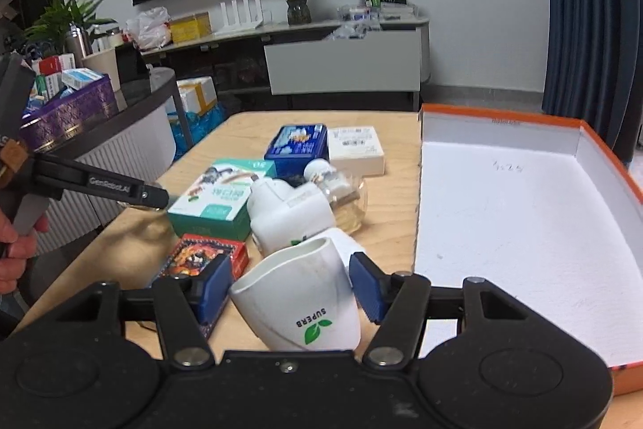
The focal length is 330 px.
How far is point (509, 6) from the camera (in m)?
1.218
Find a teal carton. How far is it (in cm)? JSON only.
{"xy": [213, 206], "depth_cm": 28.4}
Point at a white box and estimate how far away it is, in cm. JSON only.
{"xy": [354, 148], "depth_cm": 35.3}
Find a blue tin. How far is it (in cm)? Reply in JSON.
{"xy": [295, 146], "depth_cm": 36.1}
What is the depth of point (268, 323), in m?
0.119
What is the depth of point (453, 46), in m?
1.454
